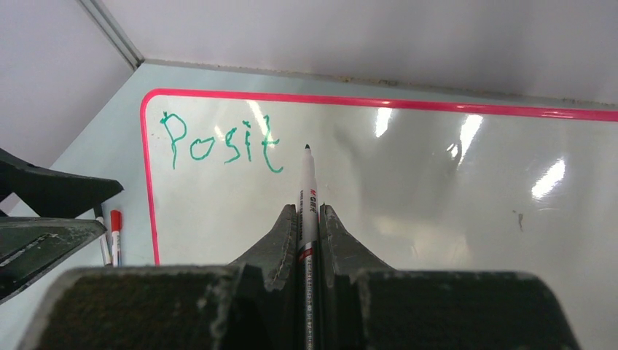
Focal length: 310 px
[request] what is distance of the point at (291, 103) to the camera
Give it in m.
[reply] about 0.234 m
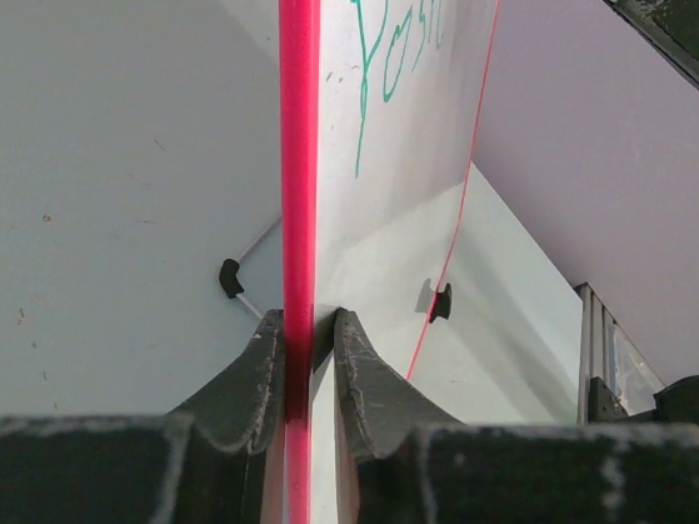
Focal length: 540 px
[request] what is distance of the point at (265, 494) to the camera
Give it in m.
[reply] about 0.072 m
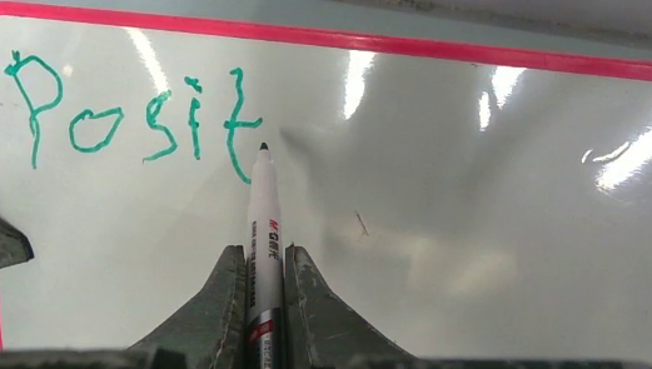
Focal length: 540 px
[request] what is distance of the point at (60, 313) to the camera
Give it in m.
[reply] about 0.251 m
